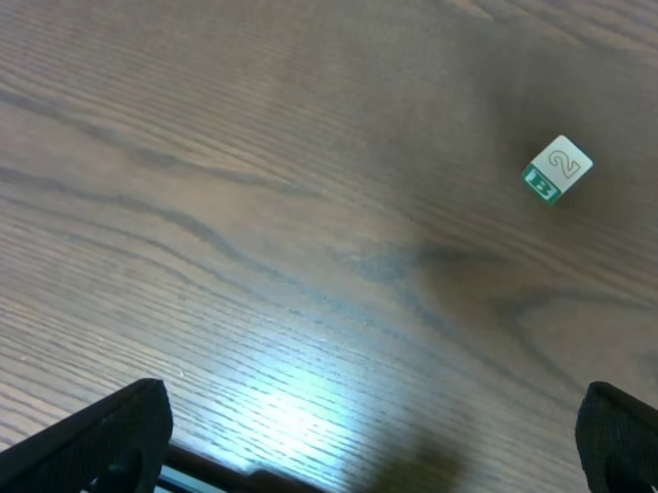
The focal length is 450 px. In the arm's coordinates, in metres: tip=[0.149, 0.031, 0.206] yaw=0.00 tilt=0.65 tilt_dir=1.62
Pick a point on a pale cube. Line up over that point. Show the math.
Pale cube: pixel (557, 167)
Going straight down, the gripper lands at: (379, 355)
Offset right in the image ≈ 0.119 m
Offset up in the image ≈ 0.124 m
Image right, in the arm's axes = (cos(yaw), sin(yaw)) = (cos(0.00), sin(0.00)) = (1.000, 0.000)
Image up, in the arm's axes = (-sin(yaw), cos(yaw)) = (0.000, 1.000)
Move = offset right × image right + offset up × image up = 0.119 × (1.000, 0.000) + 0.124 × (0.000, 1.000) = (0.119, 0.124) m
Goal = tip + move = (0.149, 0.031) + (0.119, 0.124) = (0.268, 0.155) m
Distance to move = √(0.119² + 0.124²) = 0.172 m
Lined up to begin with (within 0.02 m)? 0.172 ≥ 0.02, so no
